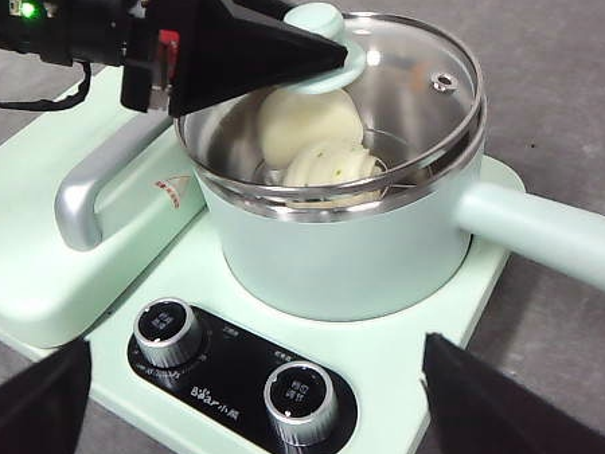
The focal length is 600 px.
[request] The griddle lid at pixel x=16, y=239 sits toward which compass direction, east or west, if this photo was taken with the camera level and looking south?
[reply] east
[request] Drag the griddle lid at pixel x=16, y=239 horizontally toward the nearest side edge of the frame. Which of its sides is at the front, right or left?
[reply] left
